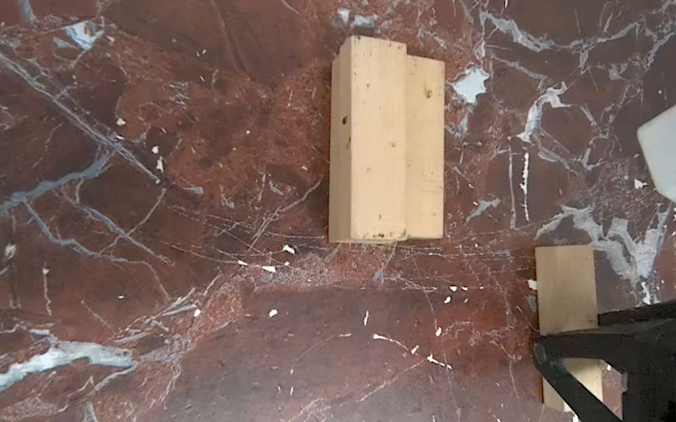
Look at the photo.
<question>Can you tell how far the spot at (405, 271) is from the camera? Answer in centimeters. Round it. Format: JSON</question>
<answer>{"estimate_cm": 24}</answer>
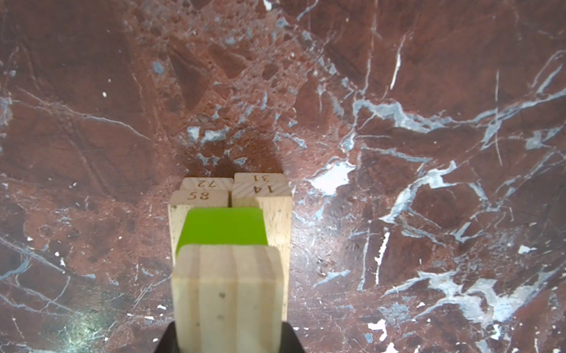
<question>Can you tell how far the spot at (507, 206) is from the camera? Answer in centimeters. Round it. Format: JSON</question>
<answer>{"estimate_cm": 17}</answer>
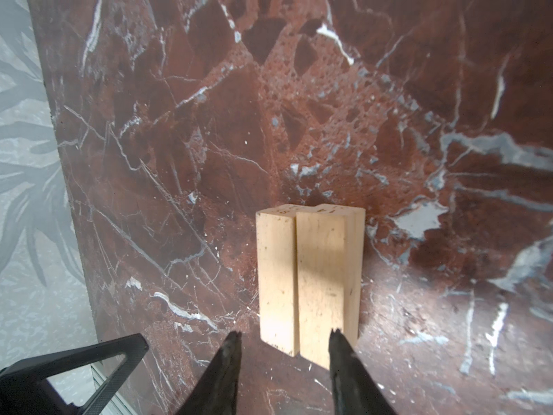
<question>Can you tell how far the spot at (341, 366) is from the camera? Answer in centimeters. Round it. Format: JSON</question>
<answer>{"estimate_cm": 7}</answer>
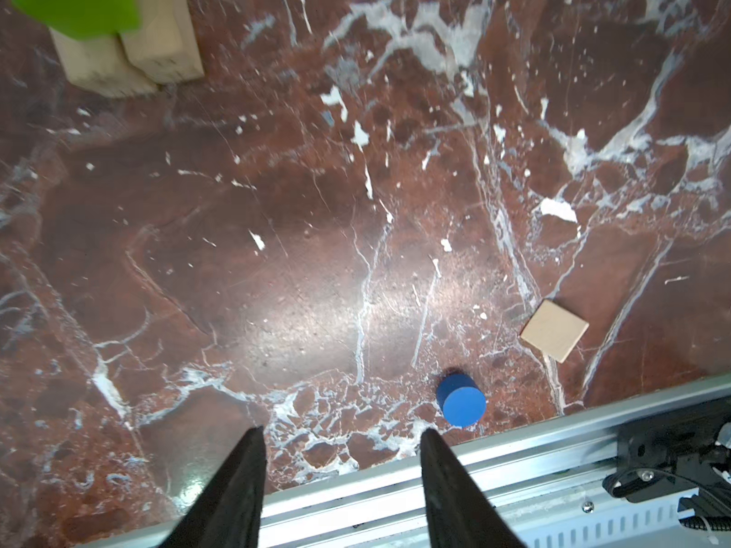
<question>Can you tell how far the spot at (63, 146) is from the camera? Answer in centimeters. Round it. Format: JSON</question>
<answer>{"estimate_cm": 16}</answer>
